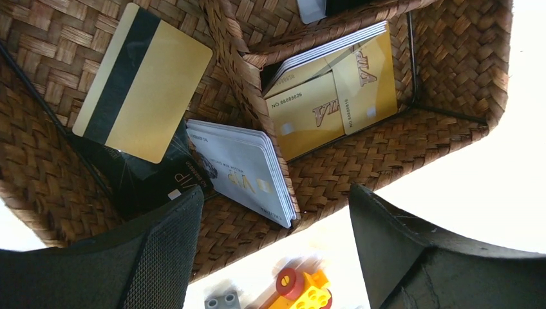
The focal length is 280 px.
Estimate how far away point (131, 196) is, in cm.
19.7
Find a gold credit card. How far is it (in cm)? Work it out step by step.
Position in the image: (362, 72)
Edge pixels: (359, 47), (375, 122)
Size in pixels = √((375 - 359)² + (122 - 47)²) = 77 px
Real size ≈ 6.5 cm
Depth = focal length · real size / size in pixels = 280 · 6.5 / 77 = 23.6 cm
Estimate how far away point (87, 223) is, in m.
0.15
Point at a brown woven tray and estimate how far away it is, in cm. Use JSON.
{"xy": [55, 31], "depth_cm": 15.5}
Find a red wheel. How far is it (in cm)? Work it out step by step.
Position in the image: (290, 282)
Edge pixels: (277, 276), (303, 291)
Size in pixels = √((303 - 277)² + (291 - 276)²) = 30 px
Real size ≈ 2.9 cm
Depth = focal length · real size / size in pixels = 280 · 2.9 / 30 = 27.1 cm
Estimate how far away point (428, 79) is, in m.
0.23
